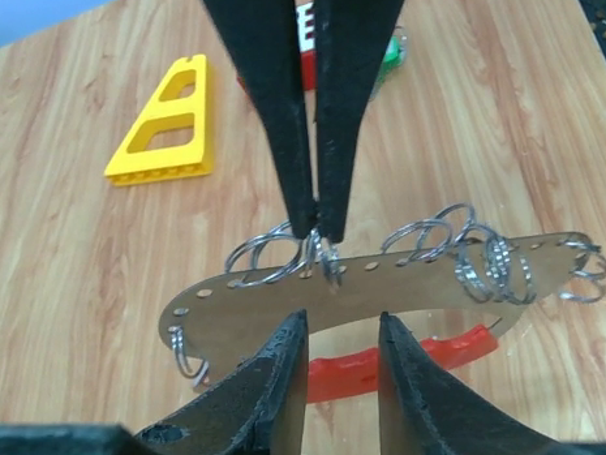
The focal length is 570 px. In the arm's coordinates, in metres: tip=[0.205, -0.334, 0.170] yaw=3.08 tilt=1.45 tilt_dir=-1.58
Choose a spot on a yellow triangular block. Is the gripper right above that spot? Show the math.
Yellow triangular block: at (141, 166)
Where the gripper would land: (469, 454)
Offset right in the picture ~ -0.230 m
Offset up in the picture ~ 0.233 m
Picture right, in the arm's axes = (cos(yaw), sin(yaw)) = (cos(3.08), sin(3.08)) = (-0.998, 0.062)
Picture up, in the arm's axes = (-sin(yaw), cos(yaw)) = (-0.062, -0.998)
Move = offset right * picture right + offset up * picture up = -0.230 * (-0.998, 0.062) + 0.233 * (-0.062, -0.998) = (0.215, -0.247) m
Goal = tip + move = (0.205, -0.334) + (0.215, -0.247) = (0.420, -0.581) m
Length of the move = sqrt(0.215**2 + (-0.247)**2) = 0.327 m
Lined up (within 0.02 m)? 0.327 >= 0.02, so no
